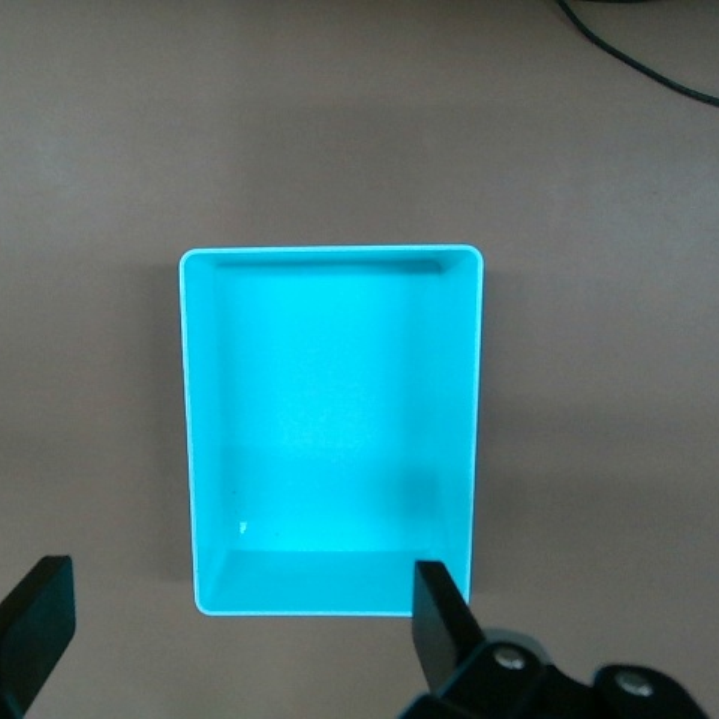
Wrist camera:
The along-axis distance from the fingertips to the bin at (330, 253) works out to 0.345 m.
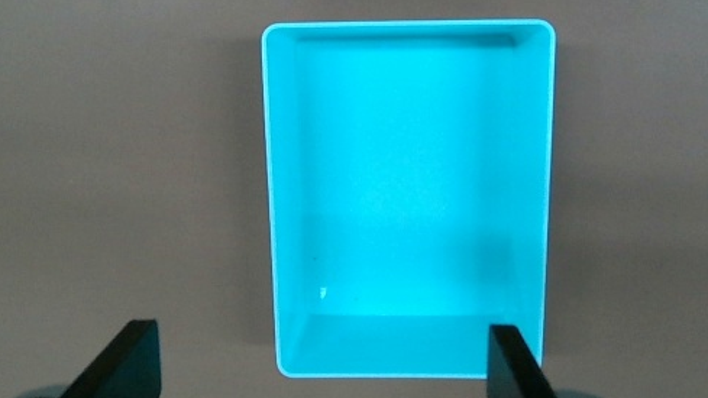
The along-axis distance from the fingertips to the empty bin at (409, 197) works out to 0.411 m.
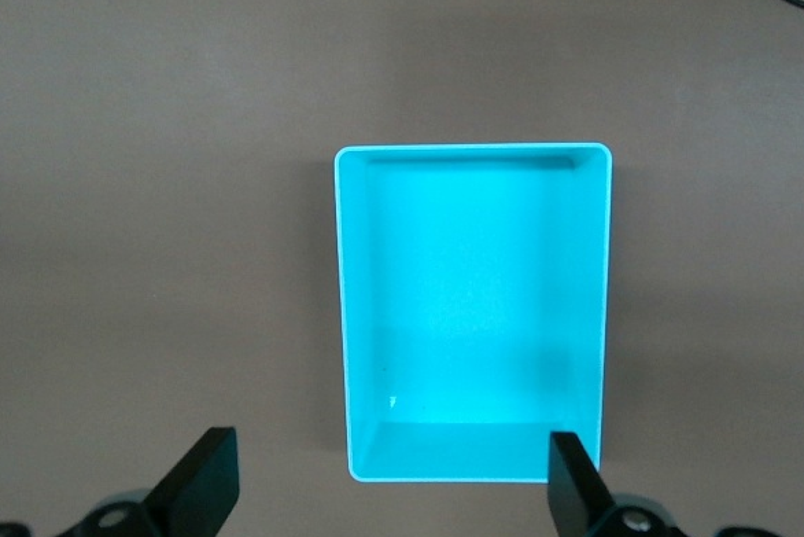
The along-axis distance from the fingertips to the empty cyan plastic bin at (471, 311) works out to 0.411 m.
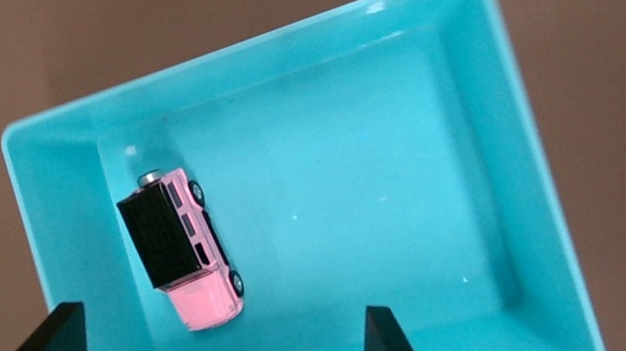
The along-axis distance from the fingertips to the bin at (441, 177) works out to 0.189 m.
